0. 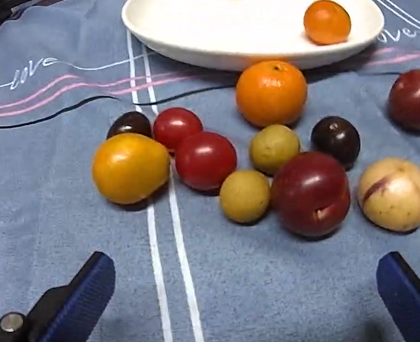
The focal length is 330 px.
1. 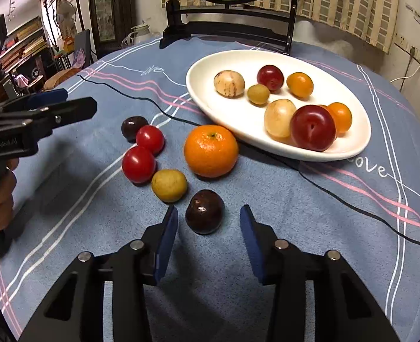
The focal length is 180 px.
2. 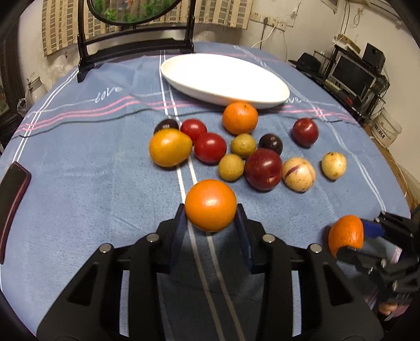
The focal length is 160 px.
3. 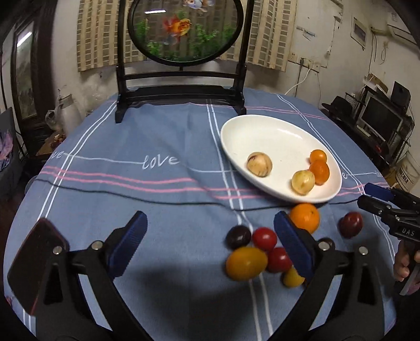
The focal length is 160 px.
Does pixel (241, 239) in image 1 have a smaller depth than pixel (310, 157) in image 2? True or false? true
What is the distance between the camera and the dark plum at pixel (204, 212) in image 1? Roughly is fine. 12 centimetres
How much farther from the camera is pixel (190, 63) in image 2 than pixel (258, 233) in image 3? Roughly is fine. 15 centimetres
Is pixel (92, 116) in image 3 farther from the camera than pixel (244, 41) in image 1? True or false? false
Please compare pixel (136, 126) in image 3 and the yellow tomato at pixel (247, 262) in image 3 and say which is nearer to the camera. the yellow tomato at pixel (247, 262) in image 3
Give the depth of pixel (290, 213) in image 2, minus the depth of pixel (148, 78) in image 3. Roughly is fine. -78 centimetres
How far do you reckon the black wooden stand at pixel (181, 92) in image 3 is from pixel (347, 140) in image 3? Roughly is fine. 57 centimetres
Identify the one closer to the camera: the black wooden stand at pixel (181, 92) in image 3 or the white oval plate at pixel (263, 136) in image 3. the white oval plate
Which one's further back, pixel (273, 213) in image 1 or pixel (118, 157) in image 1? pixel (118, 157) in image 1
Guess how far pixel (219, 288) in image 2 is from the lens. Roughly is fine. 9 centimetres
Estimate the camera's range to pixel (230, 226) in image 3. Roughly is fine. 18 centimetres
